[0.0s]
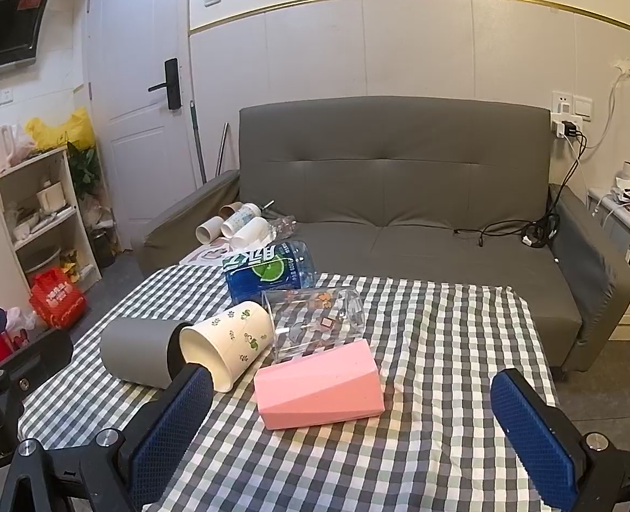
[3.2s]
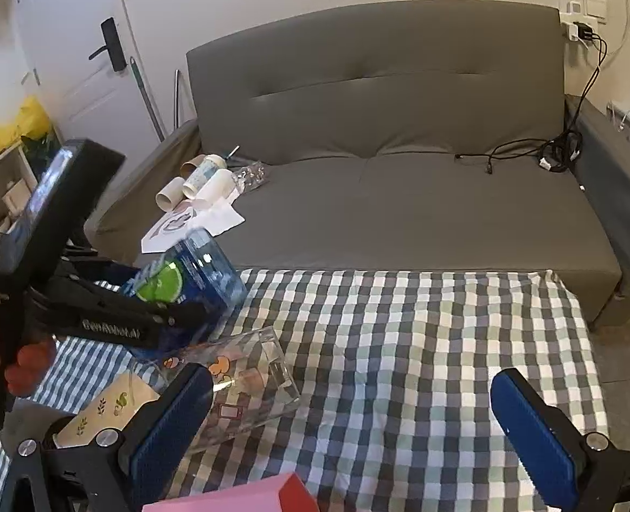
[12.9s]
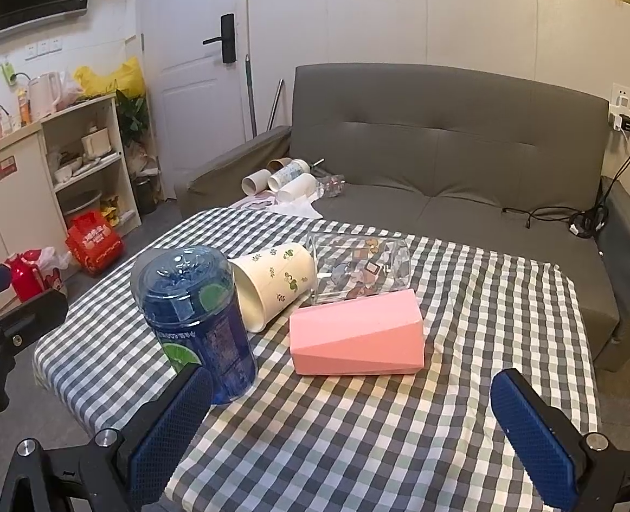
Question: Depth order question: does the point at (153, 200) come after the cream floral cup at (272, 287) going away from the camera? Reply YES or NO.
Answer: YES.

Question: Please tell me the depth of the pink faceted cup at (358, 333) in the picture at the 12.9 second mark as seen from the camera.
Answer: Roughly 0.230 m.

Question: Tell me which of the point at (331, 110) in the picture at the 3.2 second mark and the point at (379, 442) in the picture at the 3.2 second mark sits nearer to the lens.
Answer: Looks like the point at (379, 442) in the picture at the 3.2 second mark.

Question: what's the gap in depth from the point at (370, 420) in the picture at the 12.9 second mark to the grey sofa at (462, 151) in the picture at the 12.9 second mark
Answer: About 0.771 m.

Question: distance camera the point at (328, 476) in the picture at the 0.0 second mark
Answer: It's roughly 0.214 m from the lens.

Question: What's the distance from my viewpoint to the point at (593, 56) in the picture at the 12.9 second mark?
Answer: About 0.673 m from the camera.

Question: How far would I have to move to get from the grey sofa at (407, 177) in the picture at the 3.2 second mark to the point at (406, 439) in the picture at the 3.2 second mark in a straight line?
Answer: ~0.708 m

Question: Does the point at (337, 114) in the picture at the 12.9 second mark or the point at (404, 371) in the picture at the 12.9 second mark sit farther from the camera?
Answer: The point at (337, 114) in the picture at the 12.9 second mark, by depth.

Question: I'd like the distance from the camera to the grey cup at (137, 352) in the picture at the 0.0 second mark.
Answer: The camera is 0.279 m from the grey cup at (137, 352) in the picture at the 0.0 second mark.

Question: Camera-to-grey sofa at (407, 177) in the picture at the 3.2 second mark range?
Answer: It's 0.787 m away.

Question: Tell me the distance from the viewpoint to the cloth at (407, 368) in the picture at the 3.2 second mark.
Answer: Close to 0.203 m.

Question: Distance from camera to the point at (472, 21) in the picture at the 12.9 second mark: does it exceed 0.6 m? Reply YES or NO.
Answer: YES.

